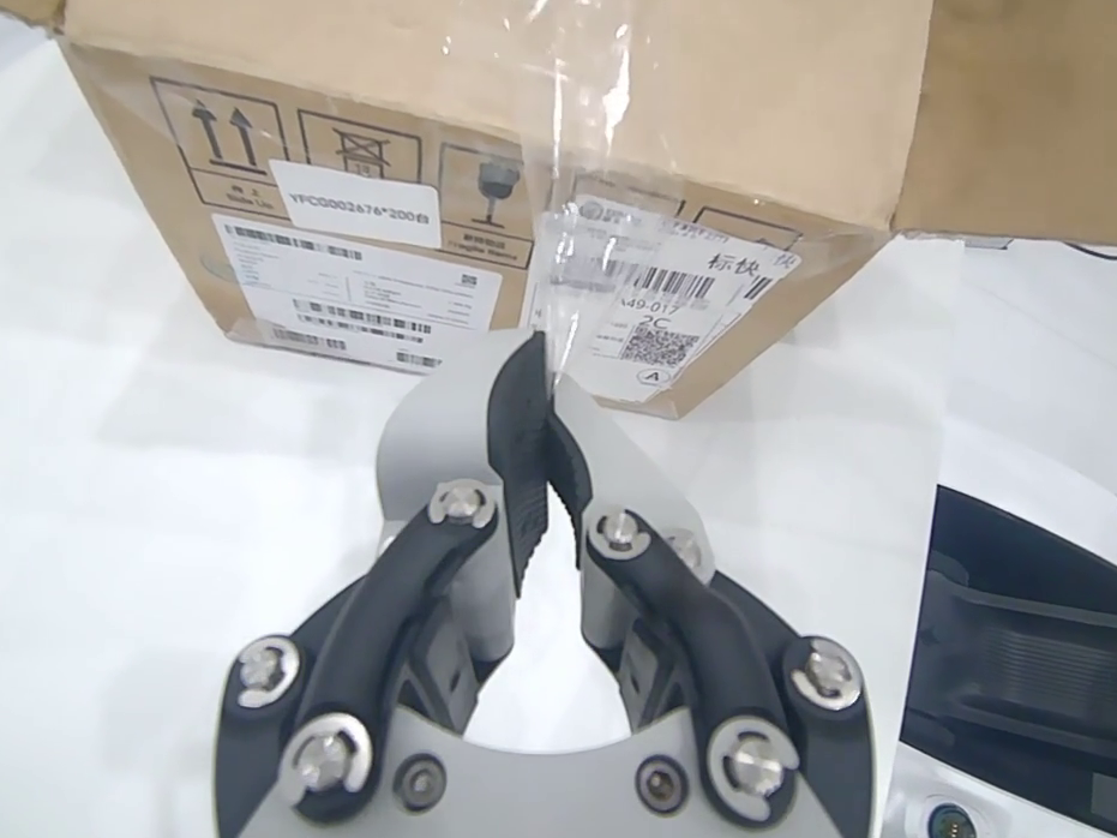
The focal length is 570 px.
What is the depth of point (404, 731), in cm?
6.3
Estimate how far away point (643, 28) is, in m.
0.154
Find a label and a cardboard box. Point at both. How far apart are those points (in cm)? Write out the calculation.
Label: at (338, 298), depth ~ 23.3 cm
Cardboard box: at (898, 37), depth ~ 16.6 cm
Gap in the image plane ~ 20.2 cm
Depth gap = 23.3 - 16.6 = 6.7 cm
Total distance = sqrt(gap in the image plane**2 + depth gap**2) = sqrt(20.2**2 + 6.7**2) = 21.3 cm
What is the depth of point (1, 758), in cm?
19.5
